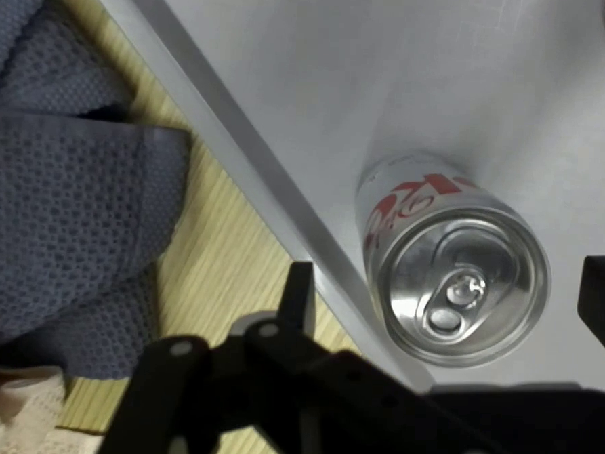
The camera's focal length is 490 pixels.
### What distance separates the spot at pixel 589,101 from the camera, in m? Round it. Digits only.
0.23

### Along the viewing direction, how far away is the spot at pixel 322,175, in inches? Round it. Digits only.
10

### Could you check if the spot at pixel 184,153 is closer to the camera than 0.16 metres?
no

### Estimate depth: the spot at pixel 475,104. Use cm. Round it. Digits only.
23

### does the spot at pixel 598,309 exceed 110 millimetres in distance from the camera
yes

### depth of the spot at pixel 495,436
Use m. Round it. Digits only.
0.08

